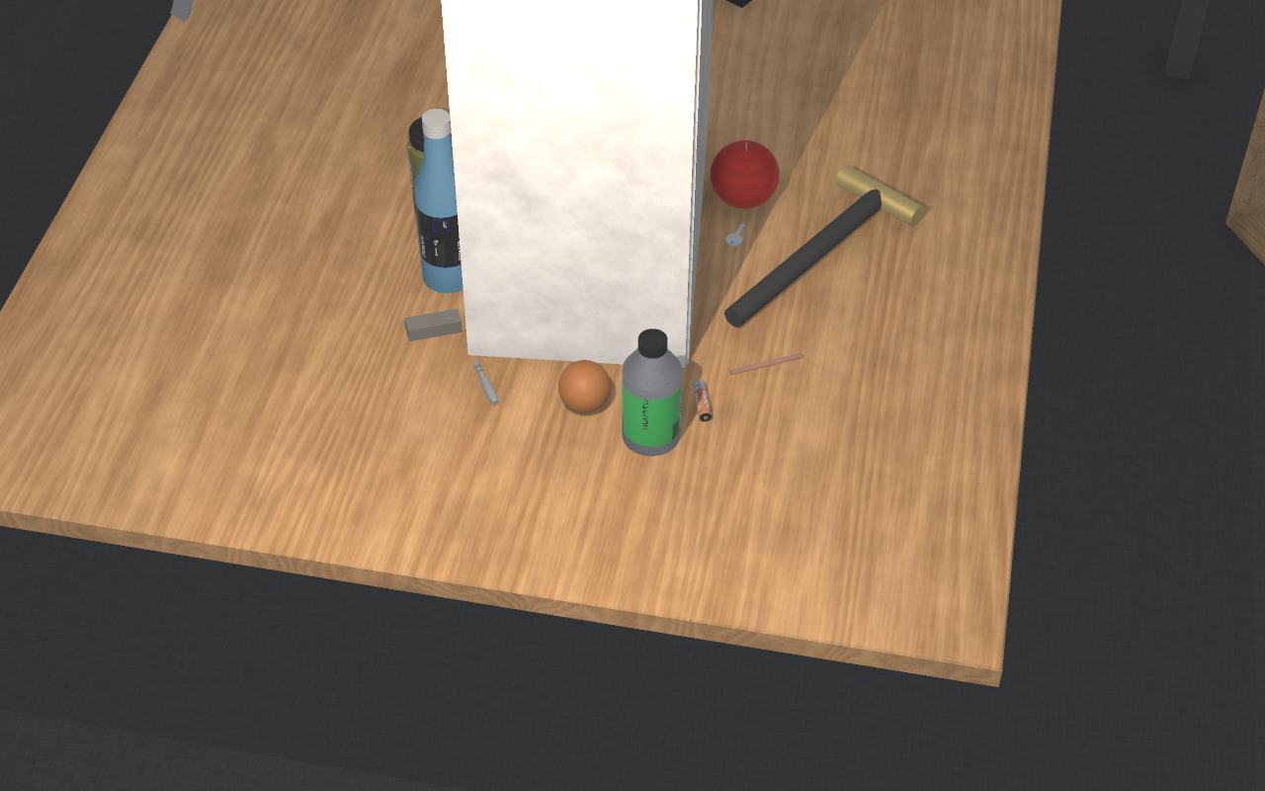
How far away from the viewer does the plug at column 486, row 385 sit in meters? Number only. 2.23
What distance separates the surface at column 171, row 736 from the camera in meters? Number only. 2.66
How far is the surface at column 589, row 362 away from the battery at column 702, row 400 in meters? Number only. 0.13
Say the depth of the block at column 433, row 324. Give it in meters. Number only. 2.28
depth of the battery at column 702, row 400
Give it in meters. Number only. 2.21
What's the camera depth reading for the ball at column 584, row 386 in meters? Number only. 2.17
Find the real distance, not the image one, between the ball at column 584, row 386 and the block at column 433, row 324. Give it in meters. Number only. 0.21
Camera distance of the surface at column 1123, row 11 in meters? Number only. 3.73
